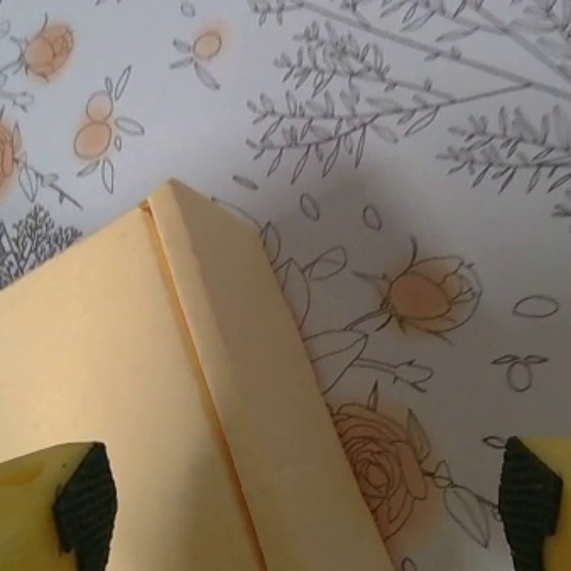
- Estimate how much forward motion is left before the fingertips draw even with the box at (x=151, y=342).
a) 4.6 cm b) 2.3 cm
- b
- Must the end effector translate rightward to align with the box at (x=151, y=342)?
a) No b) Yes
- a
